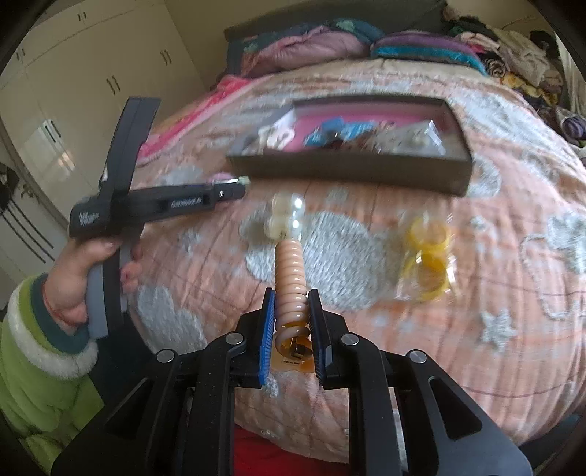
In camera coordinates, point (140, 137) has a depth of 0.125 m.
Point (133, 140) sits 0.123 m from the camera.
The distance between the lens and point (180, 68) is 1.909 m.
Of point (233, 216) and point (398, 221), the one farther from the camera is point (233, 216).
